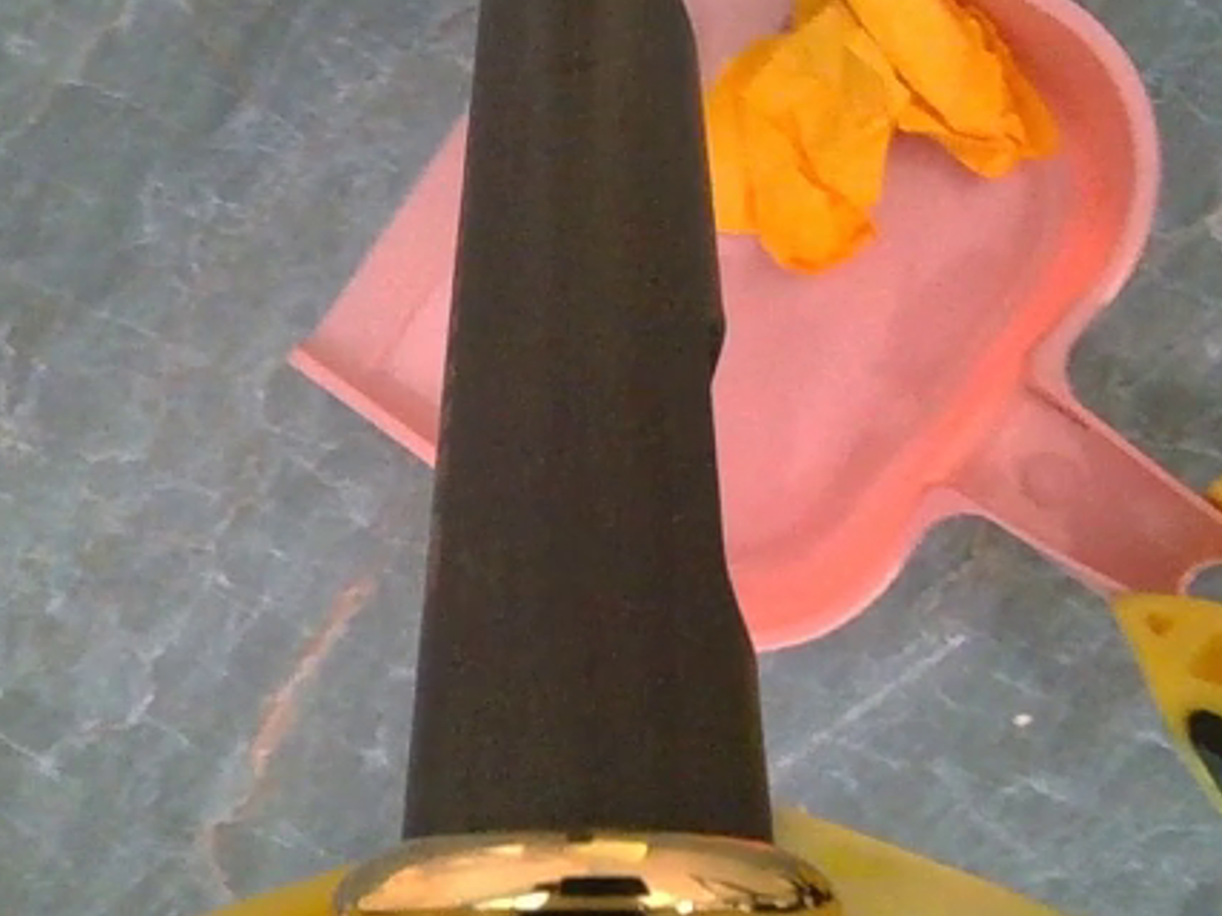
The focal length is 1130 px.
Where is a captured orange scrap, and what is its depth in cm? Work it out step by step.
Position in the image: (851, 58)
Endpoints: (773, 256), (959, 6)
Apparent size = √((959 − 773)² + (256 − 6)²) = 312 px
Physical size ≈ 5.6 cm
Distance from the camera = focal length × physical size ÷ apparent size = 1130 × 5.6 ÷ 312 = 20.3 cm
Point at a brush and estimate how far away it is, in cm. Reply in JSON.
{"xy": [579, 344], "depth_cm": 8.3}
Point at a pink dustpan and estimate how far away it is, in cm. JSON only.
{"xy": [922, 373], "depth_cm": 23.7}
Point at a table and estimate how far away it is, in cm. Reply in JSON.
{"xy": [7, 344], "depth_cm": 25.1}
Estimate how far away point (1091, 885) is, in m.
0.257
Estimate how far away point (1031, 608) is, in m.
0.249
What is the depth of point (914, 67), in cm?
20.4
